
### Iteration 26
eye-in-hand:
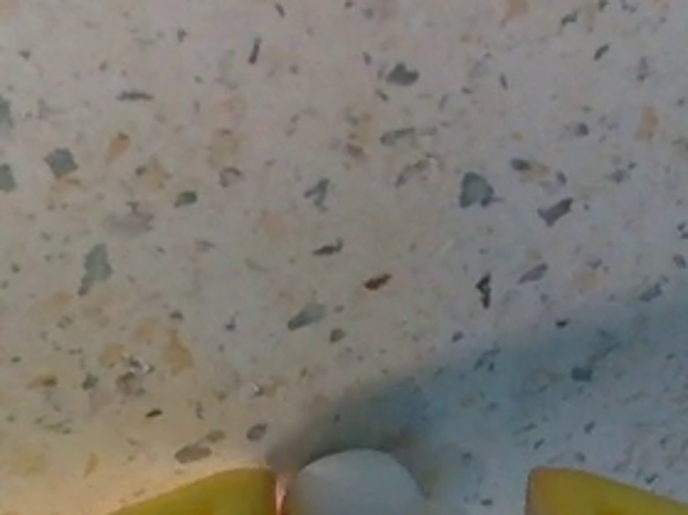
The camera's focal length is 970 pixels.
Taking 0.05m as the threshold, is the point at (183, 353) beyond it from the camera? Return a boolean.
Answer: true

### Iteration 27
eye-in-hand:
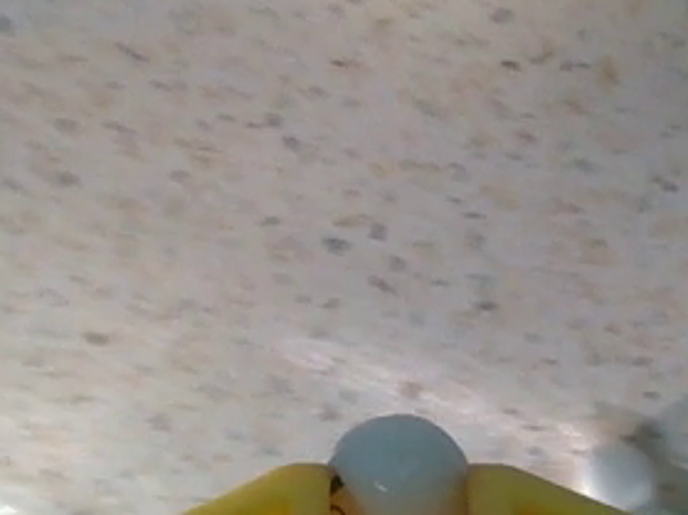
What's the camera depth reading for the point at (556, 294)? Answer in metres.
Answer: 0.164
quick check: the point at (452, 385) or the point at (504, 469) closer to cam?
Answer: point at (504, 469)
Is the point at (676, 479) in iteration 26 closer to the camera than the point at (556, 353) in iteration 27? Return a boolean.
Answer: true

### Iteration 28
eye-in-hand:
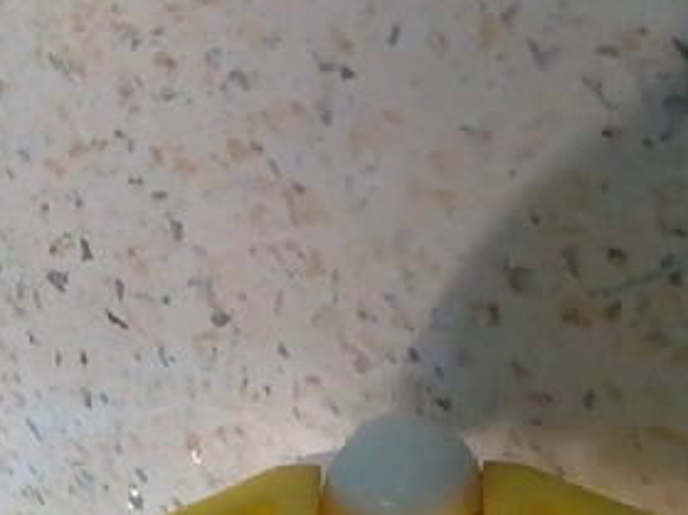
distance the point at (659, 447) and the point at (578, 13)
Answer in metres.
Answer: 0.039
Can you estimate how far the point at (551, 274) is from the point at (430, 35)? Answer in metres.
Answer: 0.024
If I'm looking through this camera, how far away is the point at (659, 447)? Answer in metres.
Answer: 0.086

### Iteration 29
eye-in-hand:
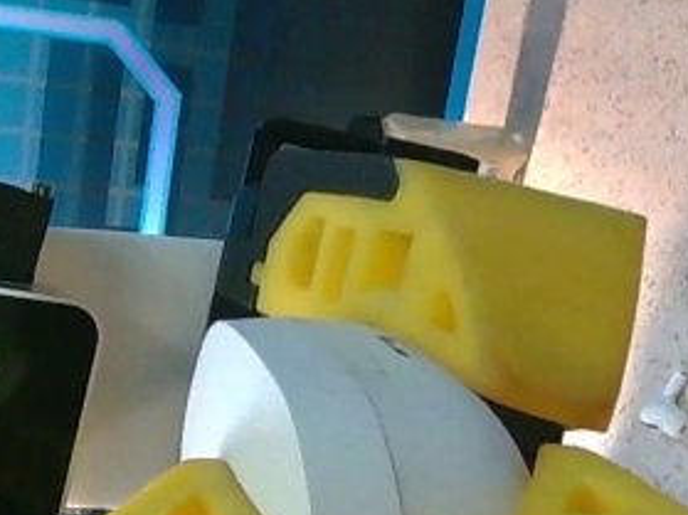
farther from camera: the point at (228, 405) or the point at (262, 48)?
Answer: point at (262, 48)
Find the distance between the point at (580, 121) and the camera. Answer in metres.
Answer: 0.525
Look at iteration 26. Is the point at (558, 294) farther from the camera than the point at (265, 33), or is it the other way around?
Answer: point at (558, 294)
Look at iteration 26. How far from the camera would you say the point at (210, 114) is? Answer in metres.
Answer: 0.070
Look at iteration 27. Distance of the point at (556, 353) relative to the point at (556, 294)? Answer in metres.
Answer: 0.010
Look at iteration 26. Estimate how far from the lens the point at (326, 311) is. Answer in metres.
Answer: 0.086
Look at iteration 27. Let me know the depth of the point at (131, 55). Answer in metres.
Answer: 0.200
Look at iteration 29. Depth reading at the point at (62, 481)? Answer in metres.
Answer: 0.163
